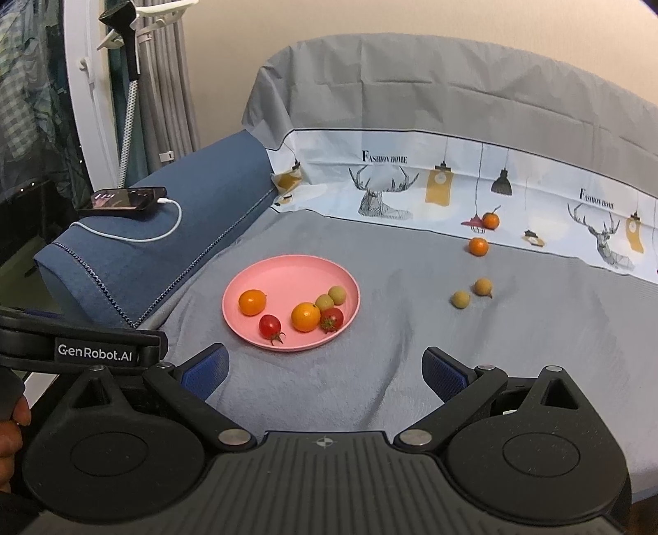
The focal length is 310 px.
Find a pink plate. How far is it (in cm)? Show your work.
Position in the image: (291, 279)
Edge pixels: (222, 303), (359, 303)
Size in the image = 359 - 222 = 137 px
Actual size ≈ 19.8 cm
Depth = focal length · actual size / size in the image = 310 · 19.8 / 137 = 44.8 cm
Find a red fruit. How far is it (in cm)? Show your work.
Position in the image: (268, 326)
Edge pixels: (265, 314), (274, 339)
Size in the image = √((274 - 265)² + (339 - 314)²) = 27 px
Actual size ≈ 3.5 cm
Depth = focal length · actual size / size in the image = 310 · 3.5 / 27 = 40.2 cm
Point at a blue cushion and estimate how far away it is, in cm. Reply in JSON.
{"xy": [113, 283], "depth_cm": 33.0}
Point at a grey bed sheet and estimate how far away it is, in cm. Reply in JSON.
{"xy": [572, 315], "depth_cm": 39.6}
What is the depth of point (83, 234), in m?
0.337
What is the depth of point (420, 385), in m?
0.329
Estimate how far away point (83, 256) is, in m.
0.312
